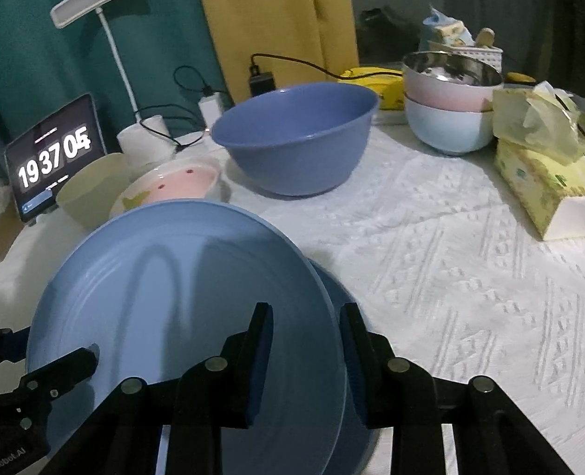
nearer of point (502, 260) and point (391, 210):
Point (502, 260)
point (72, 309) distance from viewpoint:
15 cm
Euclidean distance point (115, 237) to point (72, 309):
6 cm
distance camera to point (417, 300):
18 cm
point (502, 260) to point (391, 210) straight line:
11 cm
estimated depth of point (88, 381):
13 cm
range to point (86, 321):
15 cm
